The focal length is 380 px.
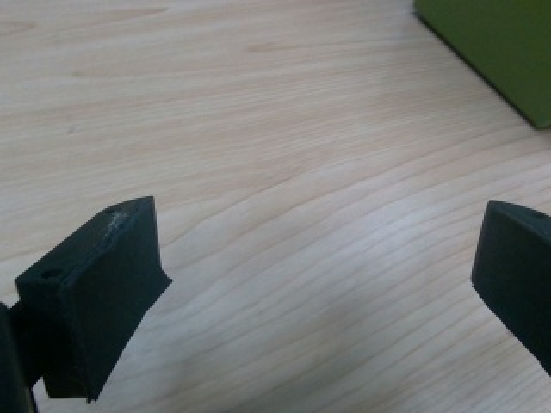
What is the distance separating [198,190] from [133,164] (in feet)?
0.102

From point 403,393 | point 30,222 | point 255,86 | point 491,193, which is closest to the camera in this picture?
point 403,393

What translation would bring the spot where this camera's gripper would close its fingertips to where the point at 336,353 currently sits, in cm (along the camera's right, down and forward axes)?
(0.8, 4.0, 0.6)

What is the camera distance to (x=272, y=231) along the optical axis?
0.143m

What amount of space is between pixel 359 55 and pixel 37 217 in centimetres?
17.9

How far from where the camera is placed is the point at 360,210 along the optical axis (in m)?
0.151

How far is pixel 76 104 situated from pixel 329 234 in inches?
5.20

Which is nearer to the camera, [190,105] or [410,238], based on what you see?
[410,238]

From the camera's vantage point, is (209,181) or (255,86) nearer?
(209,181)

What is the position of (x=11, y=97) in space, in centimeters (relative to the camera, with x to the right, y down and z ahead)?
(-12.3, -5.1, 17.5)

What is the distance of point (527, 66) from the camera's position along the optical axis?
0.180 metres

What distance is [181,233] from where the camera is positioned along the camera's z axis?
14.0 cm

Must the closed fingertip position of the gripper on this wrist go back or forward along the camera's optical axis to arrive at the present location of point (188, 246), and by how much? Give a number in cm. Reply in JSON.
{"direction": "forward", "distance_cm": 2.4}

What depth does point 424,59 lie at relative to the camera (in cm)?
21.5

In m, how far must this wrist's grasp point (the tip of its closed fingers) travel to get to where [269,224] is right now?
0.034

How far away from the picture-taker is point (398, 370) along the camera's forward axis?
0.385 feet

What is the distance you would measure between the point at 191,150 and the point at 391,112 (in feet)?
0.328

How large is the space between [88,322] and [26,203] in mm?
102

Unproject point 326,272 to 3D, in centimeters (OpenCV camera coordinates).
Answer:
(1.8, 2.4, 13.5)

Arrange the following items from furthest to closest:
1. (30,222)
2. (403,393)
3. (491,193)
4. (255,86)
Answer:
(255,86)
(491,193)
(30,222)
(403,393)

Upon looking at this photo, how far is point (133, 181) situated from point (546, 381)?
6.43 inches

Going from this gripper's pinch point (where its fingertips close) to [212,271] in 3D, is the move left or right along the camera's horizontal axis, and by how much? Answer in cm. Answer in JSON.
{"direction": "left", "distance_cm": 3.4}

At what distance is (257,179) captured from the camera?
157 mm

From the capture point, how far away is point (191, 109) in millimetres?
178

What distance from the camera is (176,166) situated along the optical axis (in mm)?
158

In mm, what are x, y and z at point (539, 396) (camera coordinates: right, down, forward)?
(83, 60, 115)
